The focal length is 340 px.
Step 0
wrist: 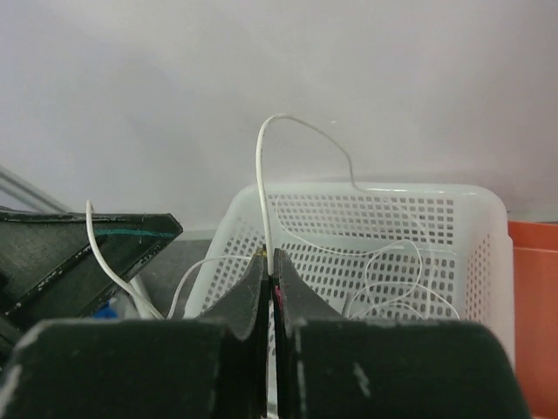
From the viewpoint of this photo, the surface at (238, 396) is 2.0 in away.
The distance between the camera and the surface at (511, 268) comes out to 12.3 in.
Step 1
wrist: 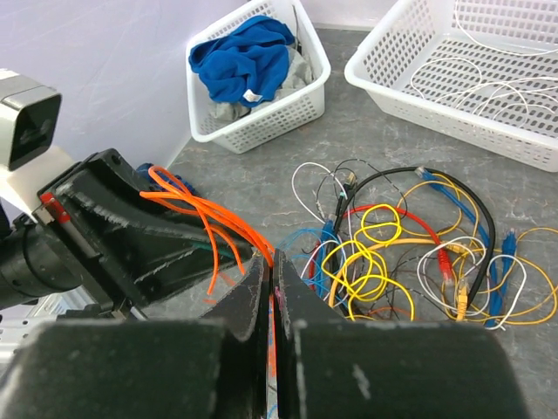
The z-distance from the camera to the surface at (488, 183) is 18.2 in.
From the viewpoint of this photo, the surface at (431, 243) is 17.5 in away.
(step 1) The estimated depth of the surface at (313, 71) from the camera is 24.4 in.
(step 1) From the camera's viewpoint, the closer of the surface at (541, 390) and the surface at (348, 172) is the surface at (541, 390).
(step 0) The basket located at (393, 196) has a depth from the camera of 16.4 in.
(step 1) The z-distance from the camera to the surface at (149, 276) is 9.1 in.
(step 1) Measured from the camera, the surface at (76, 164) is 9.1 in away.
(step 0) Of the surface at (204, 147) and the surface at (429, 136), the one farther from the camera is the surface at (204, 147).
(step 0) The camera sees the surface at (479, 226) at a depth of 14.7 in.
